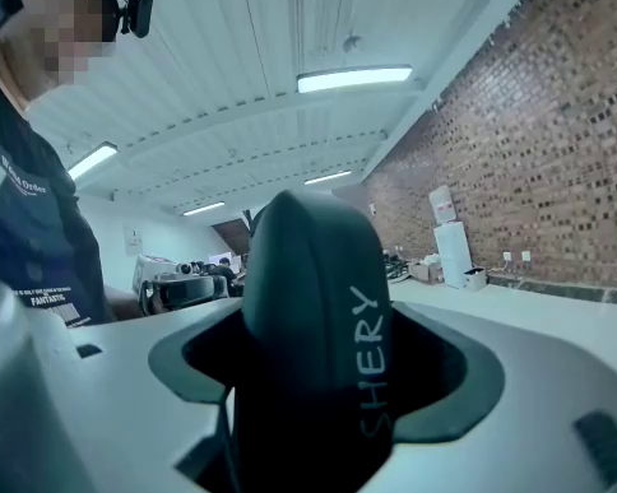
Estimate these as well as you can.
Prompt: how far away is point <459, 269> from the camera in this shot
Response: around 206.7 centimetres

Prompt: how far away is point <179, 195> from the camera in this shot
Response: around 419.6 centimetres

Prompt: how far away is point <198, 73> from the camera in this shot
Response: around 124.2 centimetres

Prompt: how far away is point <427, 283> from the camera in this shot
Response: around 264.9 centimetres

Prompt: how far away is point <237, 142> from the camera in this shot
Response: around 269.1 centimetres

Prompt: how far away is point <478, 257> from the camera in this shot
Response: around 198.9 centimetres

